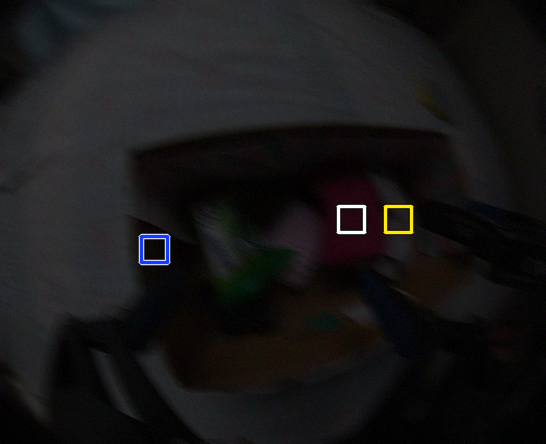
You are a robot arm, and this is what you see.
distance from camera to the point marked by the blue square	13.0 centimeters.
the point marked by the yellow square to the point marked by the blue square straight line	20.9 centimeters.
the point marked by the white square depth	17.6 centimeters.
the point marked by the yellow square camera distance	17.6 centimeters.
